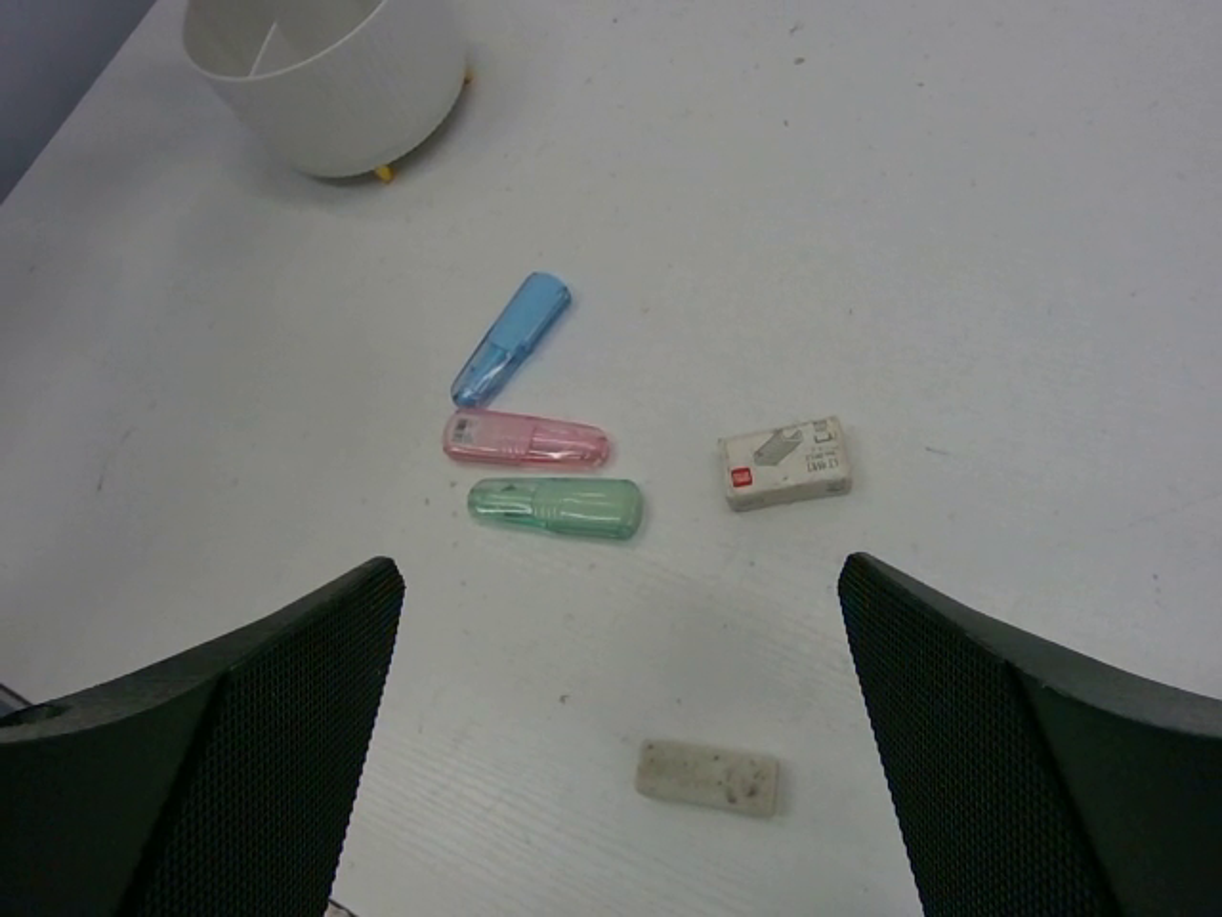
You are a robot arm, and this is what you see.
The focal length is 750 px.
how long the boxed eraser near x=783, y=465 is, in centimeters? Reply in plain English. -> At full length, the boxed eraser near x=783, y=465 measures close to 5.3 cm.
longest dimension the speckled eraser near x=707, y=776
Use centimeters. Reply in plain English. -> In the real world, the longest dimension of the speckled eraser near x=707, y=776 is about 5.5 cm.
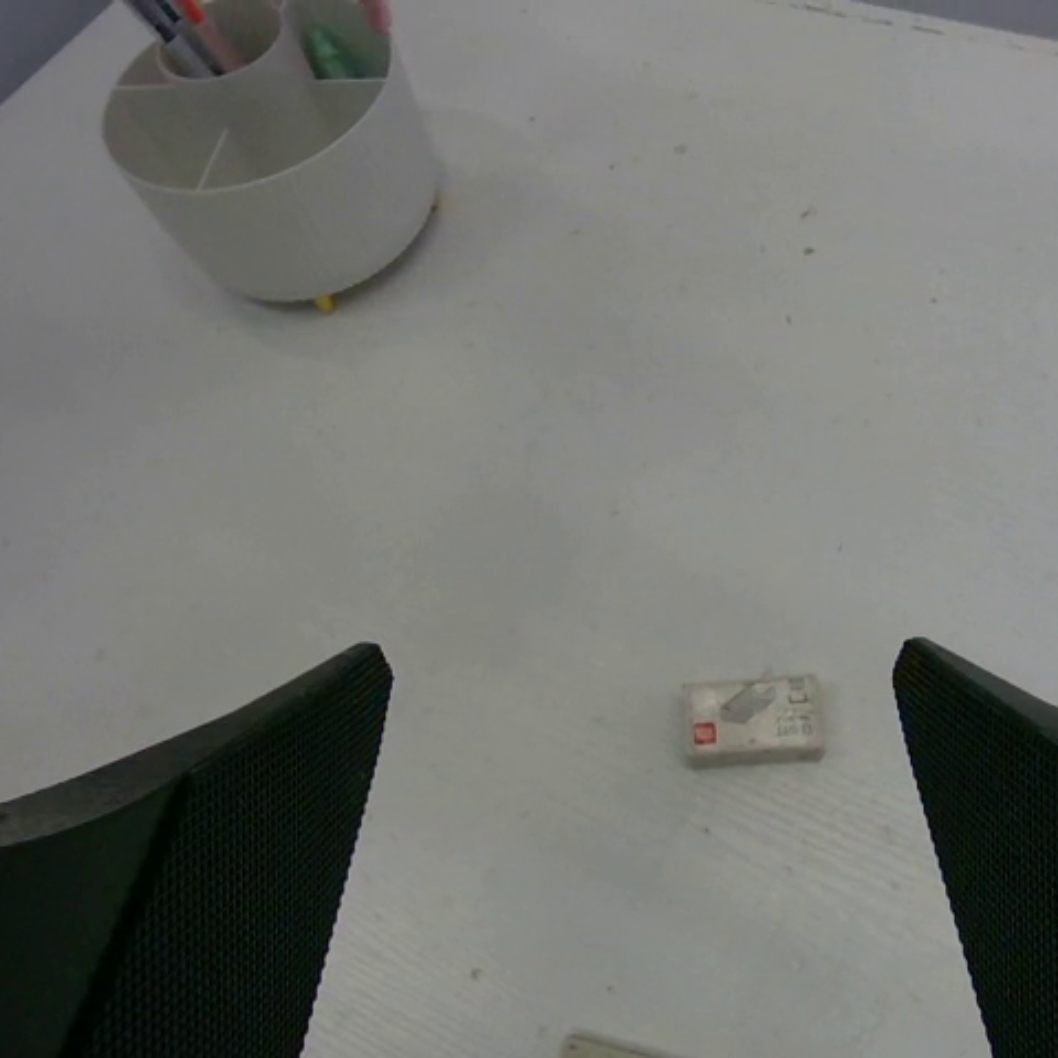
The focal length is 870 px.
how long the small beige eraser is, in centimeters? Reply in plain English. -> At full length, the small beige eraser measures close to 5.3 cm.
